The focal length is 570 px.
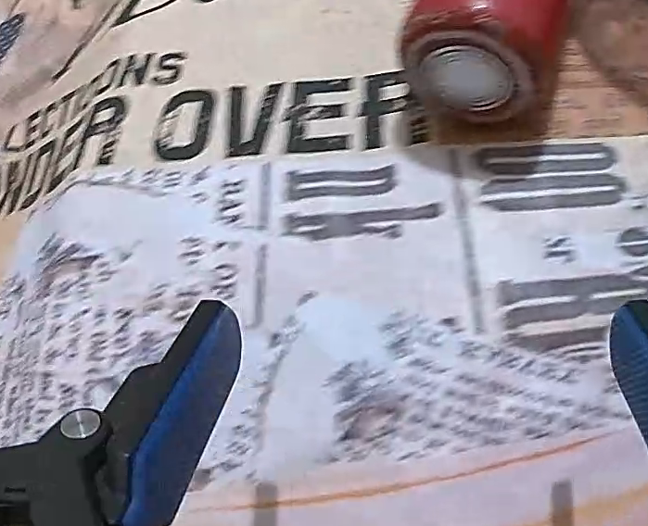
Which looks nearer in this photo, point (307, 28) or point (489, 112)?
point (489, 112)

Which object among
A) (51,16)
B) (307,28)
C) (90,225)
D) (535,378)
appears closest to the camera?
(535,378)

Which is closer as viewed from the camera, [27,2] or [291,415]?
[291,415]

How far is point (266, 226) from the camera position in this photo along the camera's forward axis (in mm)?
213

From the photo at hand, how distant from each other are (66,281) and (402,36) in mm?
163

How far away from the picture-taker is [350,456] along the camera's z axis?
171 millimetres

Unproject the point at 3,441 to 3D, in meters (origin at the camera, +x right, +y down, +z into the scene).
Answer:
(-0.132, 0.077, 0.199)

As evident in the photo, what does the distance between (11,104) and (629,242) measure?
432mm

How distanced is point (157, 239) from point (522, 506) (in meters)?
0.161

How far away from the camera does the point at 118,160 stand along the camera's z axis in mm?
241

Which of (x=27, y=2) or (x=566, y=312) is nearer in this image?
(x=566, y=312)

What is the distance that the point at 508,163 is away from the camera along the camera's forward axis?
8.17 inches

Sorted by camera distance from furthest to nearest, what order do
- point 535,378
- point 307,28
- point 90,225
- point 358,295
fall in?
1. point 307,28
2. point 90,225
3. point 358,295
4. point 535,378

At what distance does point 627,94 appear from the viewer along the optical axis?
0.699ft

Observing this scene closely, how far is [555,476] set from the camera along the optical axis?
0.512 ft

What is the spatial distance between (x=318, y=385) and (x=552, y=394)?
0.074 meters

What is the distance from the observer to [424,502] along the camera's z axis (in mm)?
161

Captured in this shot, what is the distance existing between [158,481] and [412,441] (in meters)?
0.106

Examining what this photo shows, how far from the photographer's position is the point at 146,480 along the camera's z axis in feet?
0.248

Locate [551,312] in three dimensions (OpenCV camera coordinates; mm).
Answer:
(74, 18, 179)

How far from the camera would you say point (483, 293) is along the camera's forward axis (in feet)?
0.612

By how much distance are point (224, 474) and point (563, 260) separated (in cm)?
13.5

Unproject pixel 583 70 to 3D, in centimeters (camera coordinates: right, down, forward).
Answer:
(11.3, -8.3, 22.2)
